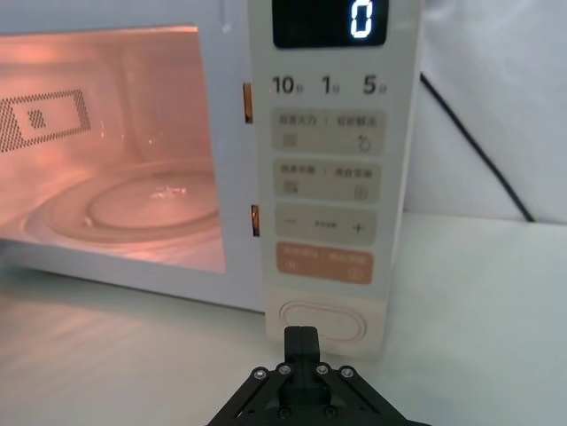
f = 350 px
The display at (330, 20) has a depth from the camera of 15.9 cm.
Relative to the camera, the orange-red key at (324, 263) sits at a depth of 21.5 cm.
The wide cream button at (324, 321) appears at a camera distance of 23.5 cm.
Between point (504, 162) and point (474, 357), the lens is nearest to point (474, 357).
Point (242, 339) has a depth from the camera of 27.8 cm.
The camera sees point (352, 184) at a depth of 18.9 cm.
Seen from the camera, point (203, 259) lies at a depth of 29.5 cm.
